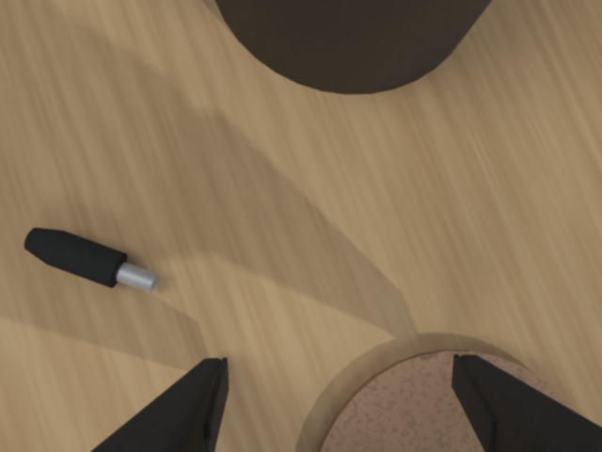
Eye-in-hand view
What's the distance from my viewpoint to the plug located at (x=87, y=259) (millimeters)? Just the number.
131
Pixel (x=581, y=336) is how far from the camera (millimeters)? Just the number.
150
Which sits closer to the camera, pixel (x=513, y=78) or pixel (x=52, y=428), in this frame?
pixel (x=52, y=428)
Distance from camera to pixel (x=515, y=335): does it exceed 300 millimetres? Write 1 for yes and 0 for no.
0
How far back from the lens is pixel (x=1, y=65) (millimeters)? Just the number.
148
How long would a straight line from the plug located at (x=87, y=259) to pixel (x=43, y=90) be (millimeters)? Just the number.
55
Is pixel (x=450, y=39) more distant from the camera than 80 millimetres? Write 1 for yes and 0 for no.
1
